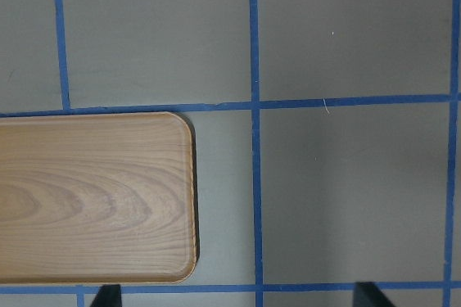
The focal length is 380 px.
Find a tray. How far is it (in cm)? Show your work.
Position in the image: (74, 200)
Edge pixels: (73, 115), (79, 282)
Apparent size = √((79 − 73)² + (282 − 115)²) = 167 px
Physical size ≈ 22.5 cm
Distance = focal length × physical size ÷ apparent size = 380 × 22.5 ÷ 167 = 51.2 cm
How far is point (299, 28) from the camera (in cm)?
46.6
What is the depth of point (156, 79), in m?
0.482
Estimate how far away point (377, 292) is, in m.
0.136
